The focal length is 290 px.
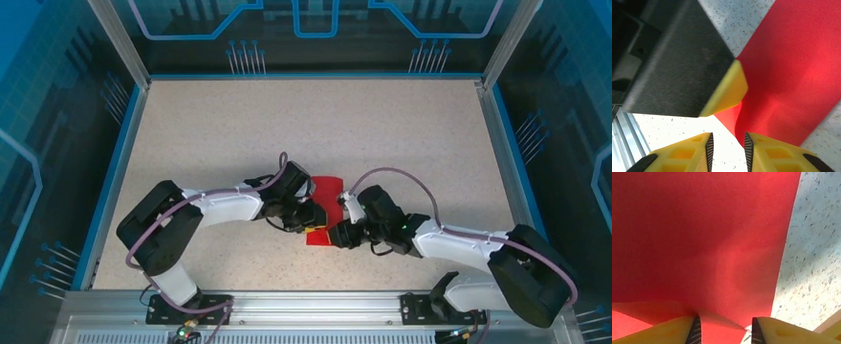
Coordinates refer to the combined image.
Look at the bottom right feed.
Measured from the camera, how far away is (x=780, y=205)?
0.431ft

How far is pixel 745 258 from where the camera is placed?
133 mm

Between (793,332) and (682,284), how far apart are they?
0.169 ft

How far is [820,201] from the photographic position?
0.152 meters

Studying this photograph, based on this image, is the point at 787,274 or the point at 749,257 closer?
the point at 749,257

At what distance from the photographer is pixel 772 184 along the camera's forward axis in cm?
12.2

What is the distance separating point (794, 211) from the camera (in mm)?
142

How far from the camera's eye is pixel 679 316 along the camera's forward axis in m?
0.124

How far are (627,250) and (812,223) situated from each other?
0.340ft

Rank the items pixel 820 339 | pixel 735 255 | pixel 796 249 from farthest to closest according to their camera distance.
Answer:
pixel 796 249 > pixel 735 255 > pixel 820 339

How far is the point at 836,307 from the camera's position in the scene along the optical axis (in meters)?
0.242

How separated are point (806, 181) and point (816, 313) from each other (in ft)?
0.389

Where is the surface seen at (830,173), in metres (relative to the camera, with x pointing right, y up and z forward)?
(0.054, 0.044, 0.146)

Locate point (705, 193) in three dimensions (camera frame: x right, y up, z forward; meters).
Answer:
(-0.008, 0.023, 0.101)

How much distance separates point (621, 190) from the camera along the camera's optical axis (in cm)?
8.1

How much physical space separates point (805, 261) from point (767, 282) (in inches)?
1.32

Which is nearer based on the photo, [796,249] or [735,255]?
[735,255]

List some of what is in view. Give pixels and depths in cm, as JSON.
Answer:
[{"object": "paper", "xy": [671, 179], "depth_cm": 8.9}]
